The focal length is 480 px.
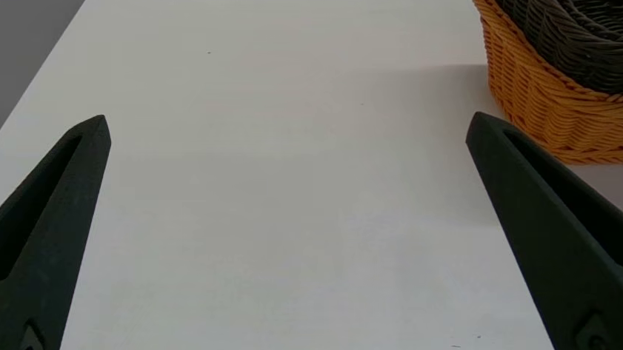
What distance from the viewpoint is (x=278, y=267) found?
0.325m

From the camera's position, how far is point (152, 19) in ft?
1.785

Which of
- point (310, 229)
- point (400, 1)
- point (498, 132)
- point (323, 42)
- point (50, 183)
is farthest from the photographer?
point (400, 1)

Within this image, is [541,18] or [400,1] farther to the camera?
[400,1]

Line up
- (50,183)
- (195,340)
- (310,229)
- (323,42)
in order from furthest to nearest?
(323,42) → (310,229) → (195,340) → (50,183)

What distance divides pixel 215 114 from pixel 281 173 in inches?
3.77

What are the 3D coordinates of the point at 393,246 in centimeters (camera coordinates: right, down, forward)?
(5.6, 4.9, 34.6)

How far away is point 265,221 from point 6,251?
27.4cm

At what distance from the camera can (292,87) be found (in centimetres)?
46.9

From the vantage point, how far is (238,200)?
36.4 centimetres

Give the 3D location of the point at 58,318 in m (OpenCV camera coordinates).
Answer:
(-0.046, 0.026, 0.084)

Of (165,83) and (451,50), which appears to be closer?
(165,83)

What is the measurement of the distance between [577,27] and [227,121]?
0.275m

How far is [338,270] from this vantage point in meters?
0.328

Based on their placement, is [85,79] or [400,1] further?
[400,1]

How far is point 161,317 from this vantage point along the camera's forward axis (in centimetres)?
29.2

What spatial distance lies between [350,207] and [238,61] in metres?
0.219

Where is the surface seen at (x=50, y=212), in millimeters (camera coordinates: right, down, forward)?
(-48, 7, 84)

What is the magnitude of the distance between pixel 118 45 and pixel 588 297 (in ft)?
1.690

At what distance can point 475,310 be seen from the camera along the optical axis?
0.317 meters

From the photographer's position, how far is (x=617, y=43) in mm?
322

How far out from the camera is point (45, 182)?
9.1cm

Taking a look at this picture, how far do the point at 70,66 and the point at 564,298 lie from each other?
49.8 centimetres
